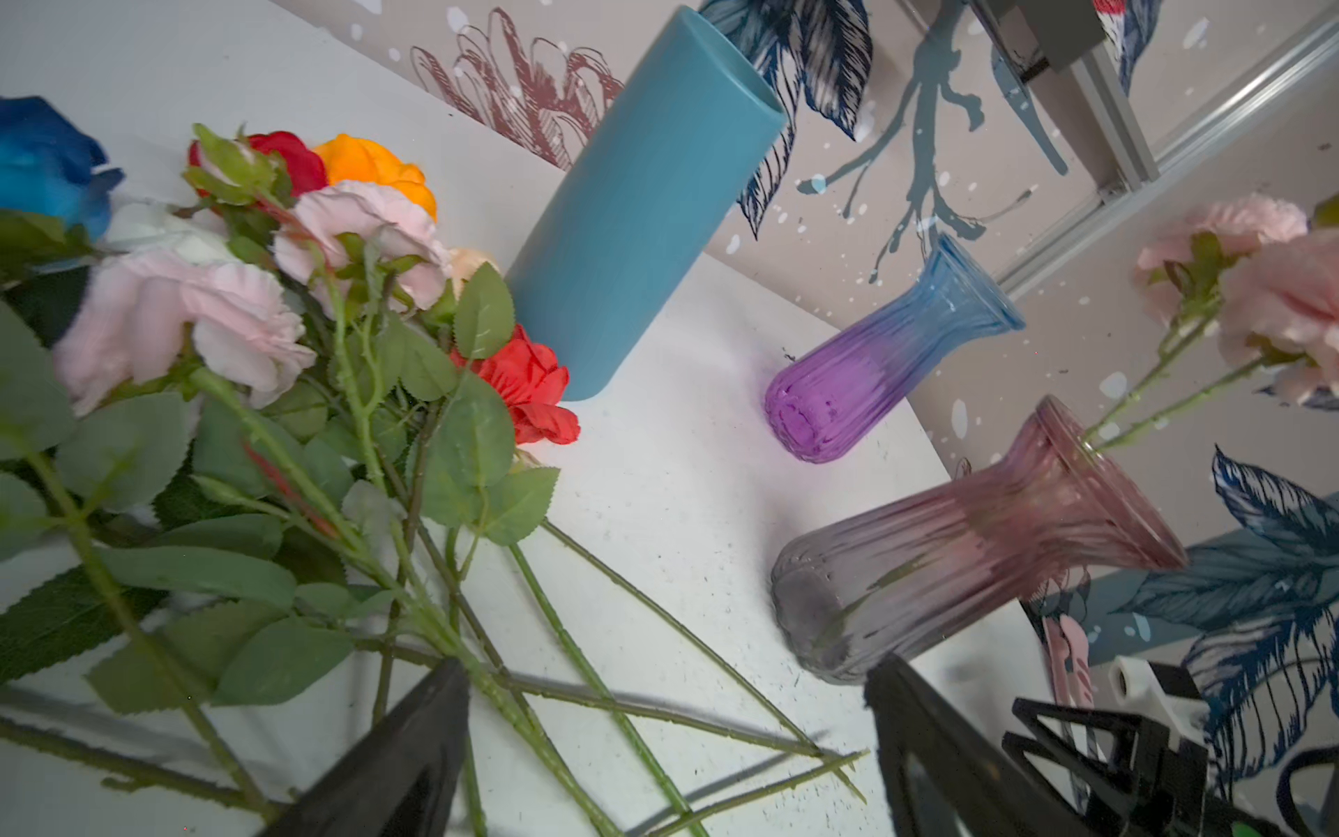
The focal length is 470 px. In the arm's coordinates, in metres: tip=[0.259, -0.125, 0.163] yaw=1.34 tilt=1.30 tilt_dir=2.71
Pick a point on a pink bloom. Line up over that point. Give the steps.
Pink bloom: at (150, 291)
Going straight down, the gripper lands at: (425, 790)
Error right in the picture ≈ -0.150 m
Error up in the picture ≈ 0.114 m
Picture right, in the arm's axes = (cos(yaw), sin(yaw)) = (cos(1.34), sin(1.34)) = (0.229, 0.973)
Picture up, in the arm's axes = (-sin(yaw), cos(yaw)) = (-0.973, 0.229)
Move = error right · picture right + error up · picture up = -0.150 · (0.229, 0.973) + 0.114 · (-0.973, 0.229) = (-0.145, -0.120) m
Goal = tip + move = (0.259, -0.125) + (-0.145, -0.120) = (0.114, -0.245) m
Distance to move = √((-0.145)² + (-0.120)²) = 0.188 m
Already lined up (within 0.02 m)? 0.188 ≥ 0.02, so no
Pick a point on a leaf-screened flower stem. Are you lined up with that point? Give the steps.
Leaf-screened flower stem: at (532, 582)
Going straight down, the gripper lands at: (425, 790)
Error right in the picture ≈ 0.023 m
Error up in the picture ≈ 0.081 m
Picture right, in the arm's axes = (cos(yaw), sin(yaw)) = (cos(1.34), sin(1.34)) = (0.229, 0.973)
Picture up, in the arm's axes = (-sin(yaw), cos(yaw)) = (-0.973, 0.229)
Move = error right · picture right + error up · picture up = 0.023 · (0.229, 0.973) + 0.081 · (-0.973, 0.229) = (-0.074, 0.041) m
Goal = tip + move = (0.259, -0.125) + (-0.074, 0.041) = (0.185, -0.084) m
Distance to move = √((-0.074)² + 0.041²) = 0.085 m
Lined up (within 0.02 m)? 0.085 ≥ 0.02, so no
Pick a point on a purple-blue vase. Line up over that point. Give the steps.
Purple-blue vase: at (830, 396)
Going straight down, the gripper lands at: (425, 790)
Error right in the picture ≈ 0.261 m
Error up in the picture ≈ 0.297 m
Picture right, in the arm's axes = (cos(yaw), sin(yaw)) = (cos(1.34), sin(1.34)) = (0.229, 0.973)
Picture up, in the arm's axes = (-sin(yaw), cos(yaw)) = (-0.973, 0.229)
Move = error right · picture right + error up · picture up = 0.261 · (0.229, 0.973) + 0.297 · (-0.973, 0.229) = (-0.229, 0.322) m
Goal = tip + move = (0.259, -0.125) + (-0.229, 0.322) = (0.030, 0.197) m
Distance to move = √((-0.229)² + 0.322²) = 0.395 m
Already lined up (within 0.02 m)? 0.395 ≥ 0.02, so no
